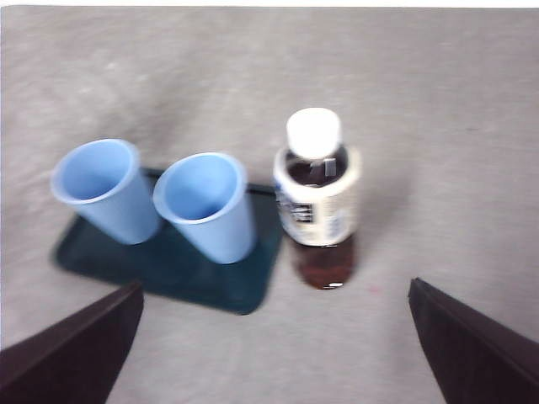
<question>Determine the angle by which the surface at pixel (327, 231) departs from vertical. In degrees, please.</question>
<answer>0°</answer>
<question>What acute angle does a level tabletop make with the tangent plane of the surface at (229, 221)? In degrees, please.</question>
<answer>85°</answer>
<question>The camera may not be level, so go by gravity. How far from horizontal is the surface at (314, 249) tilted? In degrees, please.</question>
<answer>87°</answer>
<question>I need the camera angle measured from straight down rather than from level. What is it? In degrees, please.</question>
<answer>35°</answer>
